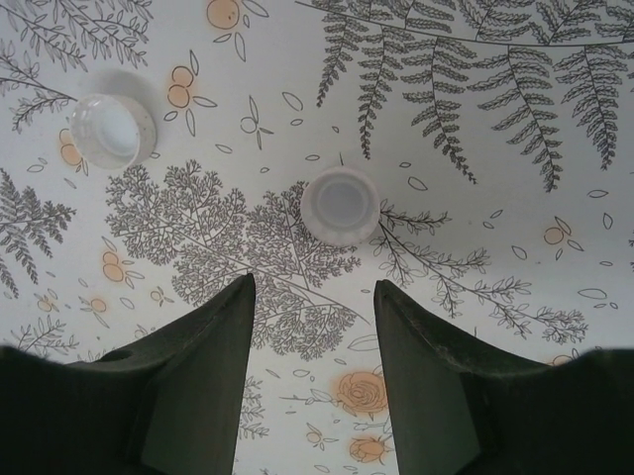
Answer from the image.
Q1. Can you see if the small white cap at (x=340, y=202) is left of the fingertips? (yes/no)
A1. no

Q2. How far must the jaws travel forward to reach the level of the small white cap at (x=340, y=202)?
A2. It's 3.5 centimeters.

